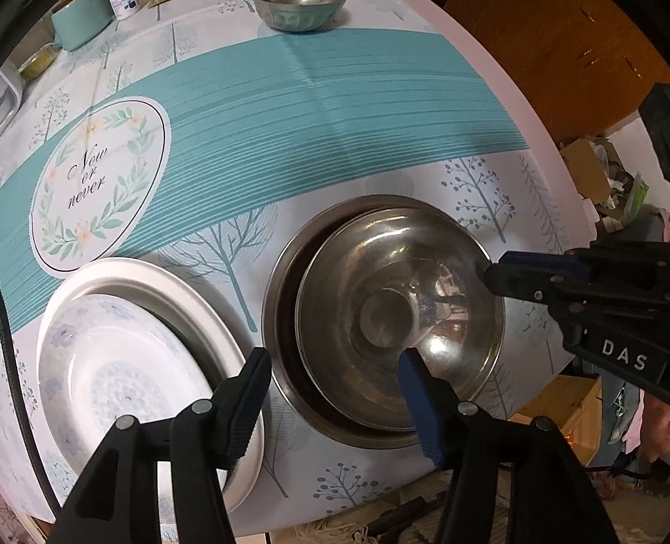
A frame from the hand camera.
For the log: distance between the spot at <394, 343> and the spot at <241, 183>? (in centimetres) Format: JSON
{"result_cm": 16.4}
For the log: distance between the spot at <106, 277> and the spot at <519, 383>? (in centimetres) Format: JSON
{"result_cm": 36.8}
For the log: distance between the spot at <110, 364> and the spot at <115, 392>? (in centimetres) Format: JSON
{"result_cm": 2.2}
What's the distance from my viewpoint to the spot at <394, 343>? (in centimetres) Format: JSON
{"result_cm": 18.0}
Camera-to-spot at <110, 364> range? (in centimetres) Format: JSON
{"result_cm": 14.5}
Give me the depth of the spot at <147, 267>. (in centimetres) Format: JSON
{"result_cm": 16.0}
Find the depth of the spot at <106, 277>. (in centimetres) Format: JSON
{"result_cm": 15.3}
